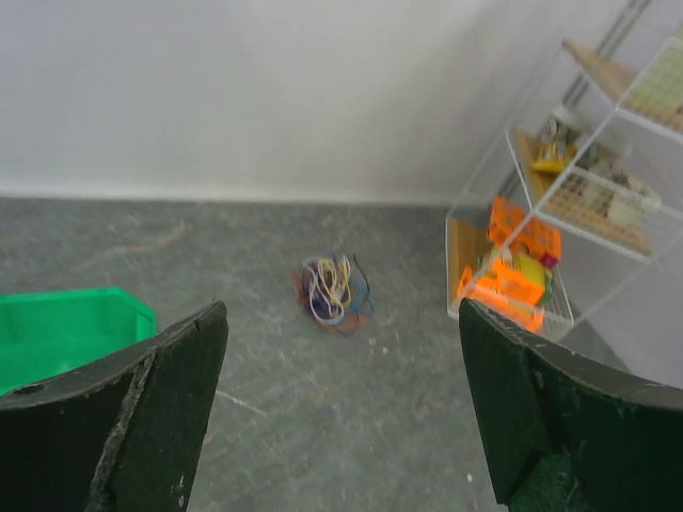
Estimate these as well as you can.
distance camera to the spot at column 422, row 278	78.8 centimetres.
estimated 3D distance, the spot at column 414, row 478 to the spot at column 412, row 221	53.8 centimetres.
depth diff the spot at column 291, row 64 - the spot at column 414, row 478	14.5 centimetres.
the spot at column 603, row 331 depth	85.5 centimetres.
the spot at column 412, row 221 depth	91.7 centimetres.
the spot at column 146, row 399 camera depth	8.9 centimetres.
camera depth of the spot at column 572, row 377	8.0 centimetres.
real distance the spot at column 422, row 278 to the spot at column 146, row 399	72.3 centimetres.
